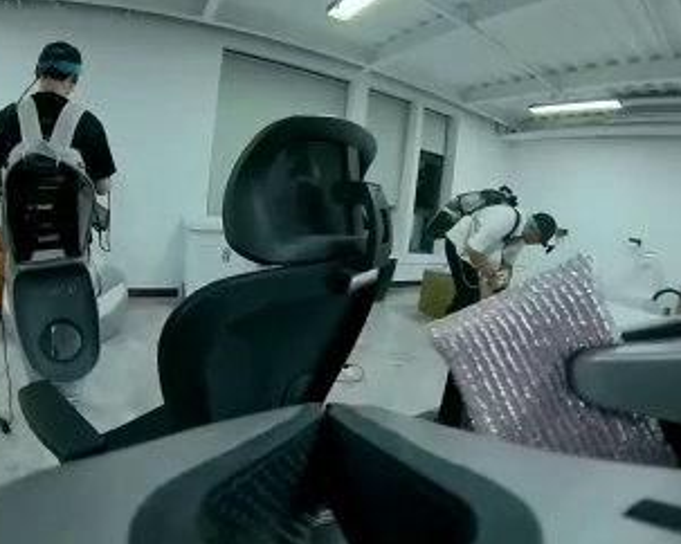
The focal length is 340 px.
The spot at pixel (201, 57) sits 2.76 meters from the camera.
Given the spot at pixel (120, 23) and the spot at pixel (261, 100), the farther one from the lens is the spot at pixel (261, 100).
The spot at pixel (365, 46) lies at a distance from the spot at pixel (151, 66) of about 2.32 meters.
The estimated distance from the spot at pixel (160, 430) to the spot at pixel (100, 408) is 1.01 meters.
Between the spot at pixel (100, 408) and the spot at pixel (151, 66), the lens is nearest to the spot at pixel (100, 408).
